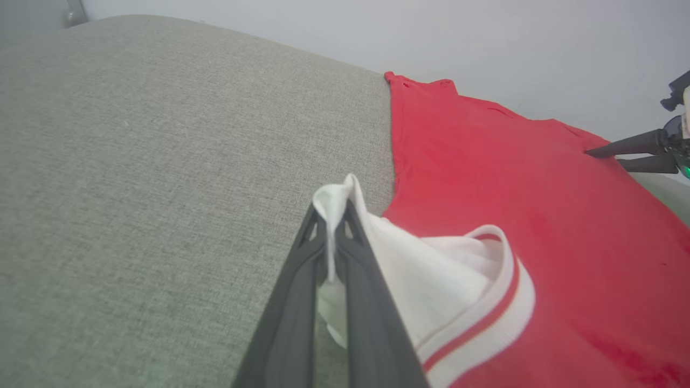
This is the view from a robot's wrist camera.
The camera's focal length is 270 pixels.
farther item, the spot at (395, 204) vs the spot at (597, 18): The spot at (597, 18)
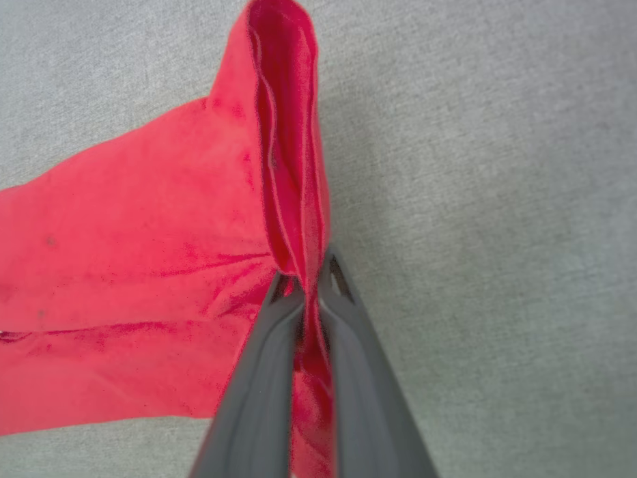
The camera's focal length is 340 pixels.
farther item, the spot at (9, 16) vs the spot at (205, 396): The spot at (9, 16)
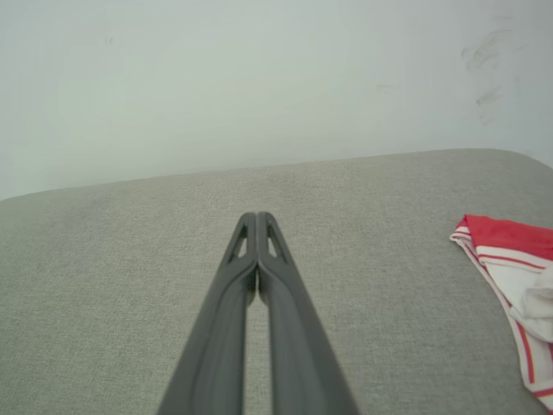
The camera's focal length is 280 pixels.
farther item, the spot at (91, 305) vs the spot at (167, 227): The spot at (167, 227)
